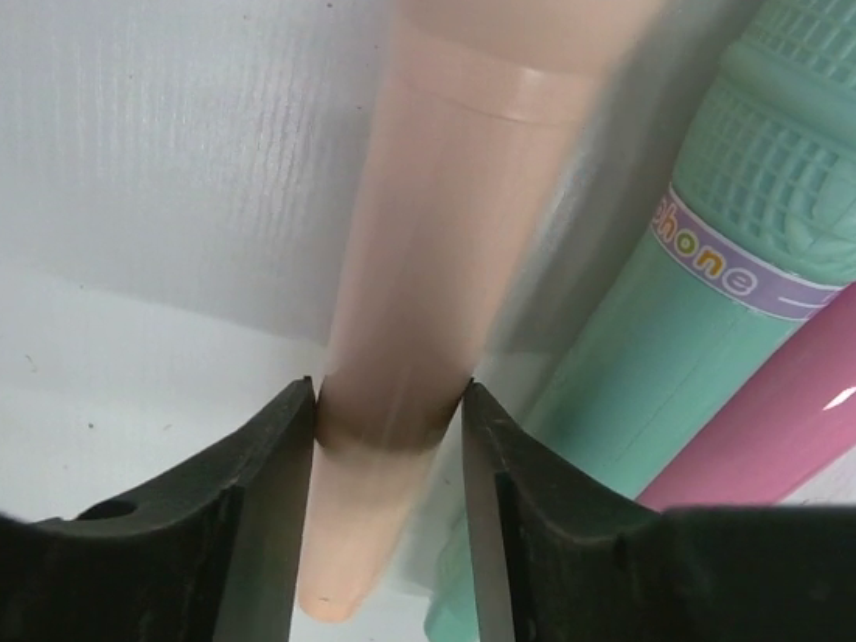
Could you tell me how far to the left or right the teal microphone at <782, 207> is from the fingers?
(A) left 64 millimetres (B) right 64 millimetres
(B) right 64 millimetres
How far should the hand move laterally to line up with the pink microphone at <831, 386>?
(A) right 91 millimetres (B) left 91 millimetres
(A) right 91 millimetres
